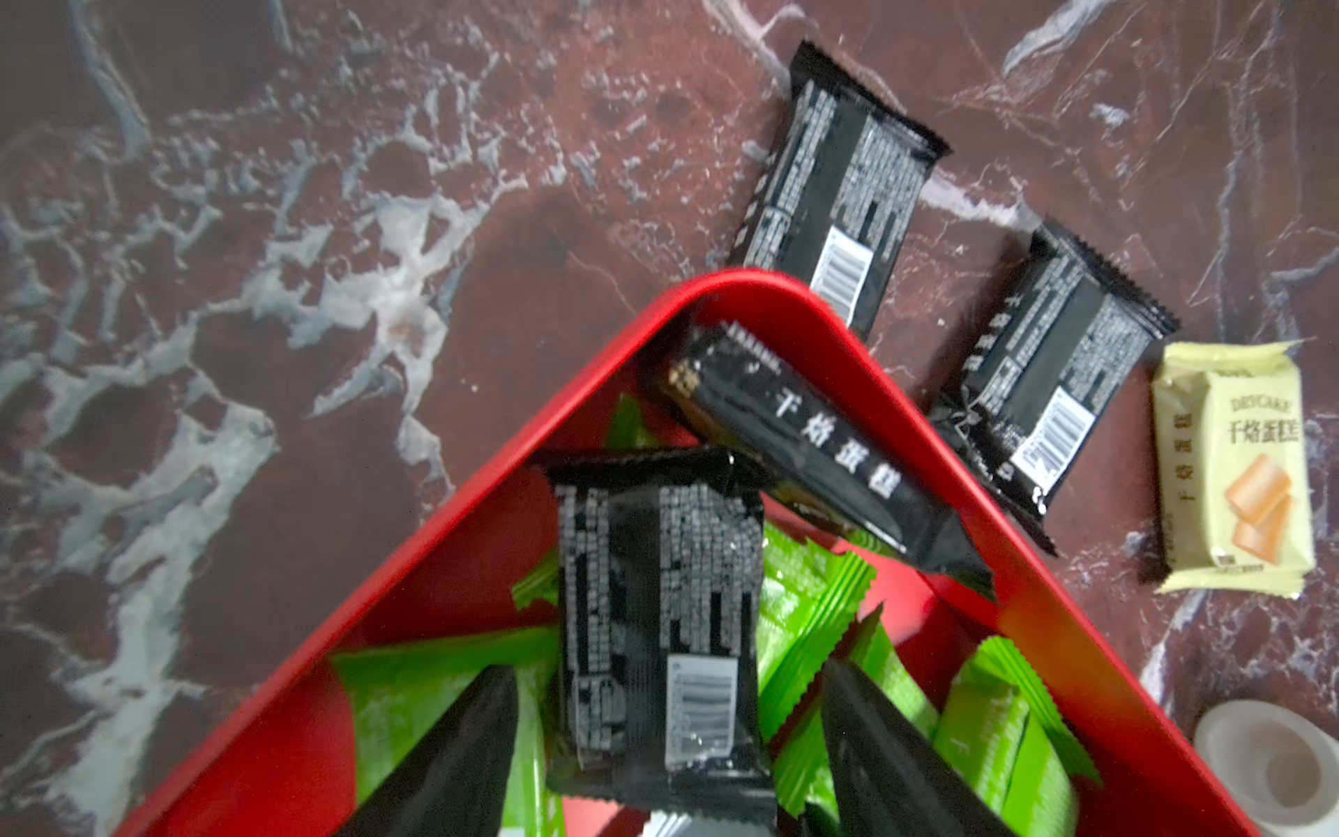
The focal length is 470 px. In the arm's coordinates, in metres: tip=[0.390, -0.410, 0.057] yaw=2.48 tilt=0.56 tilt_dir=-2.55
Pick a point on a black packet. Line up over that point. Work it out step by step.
Black packet: pixel (653, 579)
Where the gripper would land: (665, 675)
Offset right in the picture ≈ -0.003 m
Offset up in the picture ≈ 0.020 m
Picture right, in the arm's axes = (cos(yaw), sin(yaw)) = (cos(2.48), sin(2.48)) = (-0.789, 0.614)
Picture up, in the arm's axes = (-sin(yaw), cos(yaw)) = (-0.614, -0.789)
Move = offset right × picture right + offset up × picture up = -0.003 × (-0.789, 0.614) + 0.020 × (-0.614, -0.789) = (-0.010, -0.018) m
Goal = tip + move = (0.390, -0.410) + (-0.010, -0.018) = (0.380, -0.428) m
Length of the move = √((-0.010)² + (-0.018)²) = 0.021 m
Lined up before moving (within 0.02 m)? 0.021 ≥ 0.02, so no
